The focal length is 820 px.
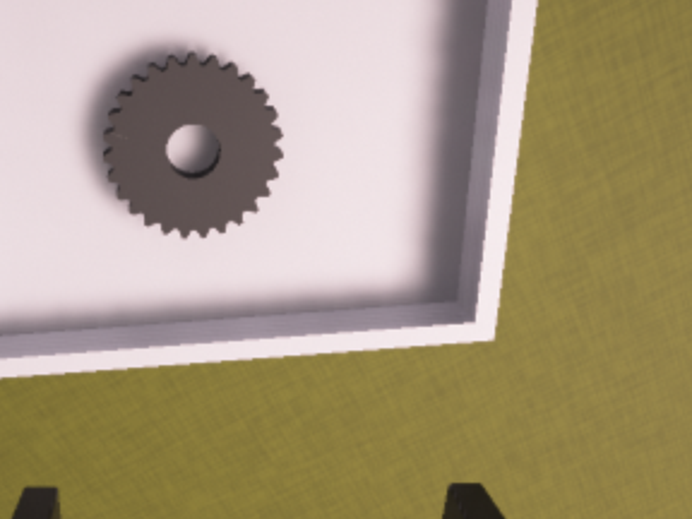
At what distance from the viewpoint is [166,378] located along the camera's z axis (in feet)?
0.887

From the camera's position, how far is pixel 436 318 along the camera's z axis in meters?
0.267

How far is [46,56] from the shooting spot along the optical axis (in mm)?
226

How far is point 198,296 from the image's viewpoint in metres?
0.260

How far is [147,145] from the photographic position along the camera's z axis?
0.763ft
